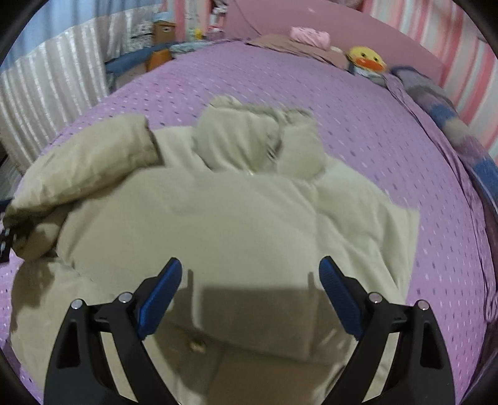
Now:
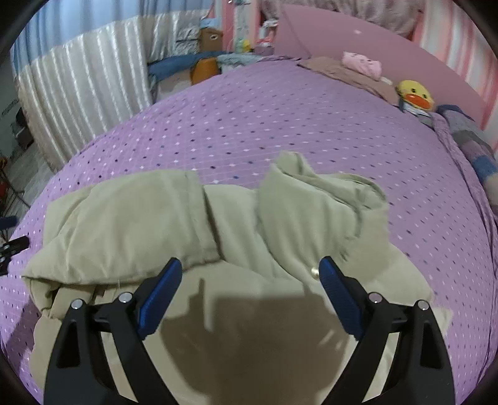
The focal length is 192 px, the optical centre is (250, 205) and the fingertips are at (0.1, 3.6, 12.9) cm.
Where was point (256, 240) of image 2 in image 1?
[193, 156]
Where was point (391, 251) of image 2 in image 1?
[327, 157]
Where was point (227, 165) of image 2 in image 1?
[175, 120]
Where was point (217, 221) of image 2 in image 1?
[160, 145]
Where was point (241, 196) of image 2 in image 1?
[181, 130]
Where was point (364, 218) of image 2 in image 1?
[290, 128]
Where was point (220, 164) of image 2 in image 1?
[168, 121]
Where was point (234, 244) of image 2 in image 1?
[174, 159]
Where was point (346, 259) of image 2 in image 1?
[273, 157]
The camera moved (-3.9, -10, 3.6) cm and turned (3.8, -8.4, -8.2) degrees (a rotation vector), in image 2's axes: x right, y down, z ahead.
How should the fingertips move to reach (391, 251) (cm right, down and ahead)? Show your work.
In image 1: (327, 157)
Lens distortion: too large to triangulate
Depth ≈ 21.3 cm
Right of the camera ≈ 19.9 cm
Down from the camera ≈ 6.5 cm
Offset = (right, down, depth) - fingertips = (19.9, 6.5, 21.3) - (0.1, 3.6, 12.9) = (19.8, 2.9, 8.4) cm
Between the fingers? no
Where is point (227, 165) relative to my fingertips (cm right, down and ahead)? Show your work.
In image 1: (175, 120)
Lens distortion: too large to triangulate
Depth ≈ 35.4 cm
Right of the camera = (x - centre x) · depth / focal length = (227 - 250) · 35.4 / 192 = -4.2 cm
Down from the camera = (y - centre y) · depth / focal length = (165 - 205) · 35.4 / 192 = -7.4 cm
Offset = (right, down, depth) - fingertips = (-4.2, -7.4, 35.4) - (0.1, 3.6, 12.9) = (-4.3, -11.0, 22.5) cm
Between the fingers? no
